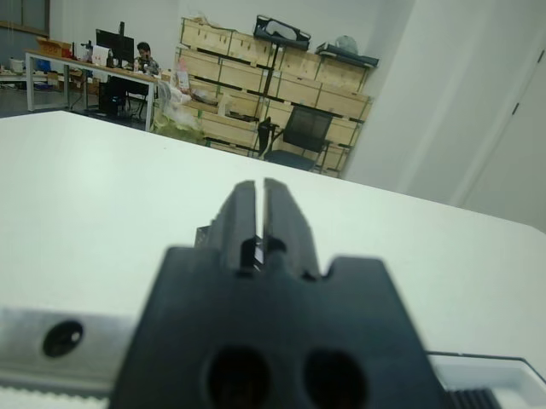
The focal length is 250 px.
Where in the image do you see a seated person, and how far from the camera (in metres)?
(144,53), 3.477 metres

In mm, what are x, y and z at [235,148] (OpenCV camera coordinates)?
(-260, -646, 2859)

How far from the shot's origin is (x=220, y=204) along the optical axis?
14.80 inches

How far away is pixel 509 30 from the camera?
6.910 ft

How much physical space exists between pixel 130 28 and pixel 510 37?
14.101ft

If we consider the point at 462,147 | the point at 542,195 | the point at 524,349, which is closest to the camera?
the point at 524,349

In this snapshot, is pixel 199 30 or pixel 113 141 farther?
pixel 199 30

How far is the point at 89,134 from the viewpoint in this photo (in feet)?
1.703

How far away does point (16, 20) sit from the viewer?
3397 millimetres

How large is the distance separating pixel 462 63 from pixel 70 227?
10.416 feet

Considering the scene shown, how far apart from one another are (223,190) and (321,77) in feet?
9.606

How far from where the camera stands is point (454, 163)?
263.2 cm

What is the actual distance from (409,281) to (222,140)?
8.864 feet

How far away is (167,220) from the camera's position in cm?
29.9

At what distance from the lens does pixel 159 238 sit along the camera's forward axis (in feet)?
0.865

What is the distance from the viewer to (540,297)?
342 mm

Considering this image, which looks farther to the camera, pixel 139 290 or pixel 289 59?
pixel 289 59

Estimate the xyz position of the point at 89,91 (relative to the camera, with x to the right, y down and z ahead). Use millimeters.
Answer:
(-2419, -1635, 3588)
